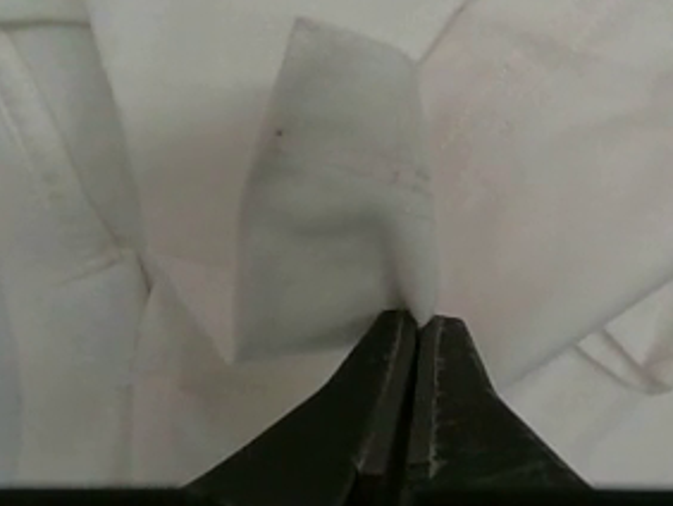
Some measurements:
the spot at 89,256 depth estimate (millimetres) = 235
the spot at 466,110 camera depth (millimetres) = 212
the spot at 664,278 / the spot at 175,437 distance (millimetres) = 126
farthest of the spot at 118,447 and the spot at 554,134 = spot at 118,447
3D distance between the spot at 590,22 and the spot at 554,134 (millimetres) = 27
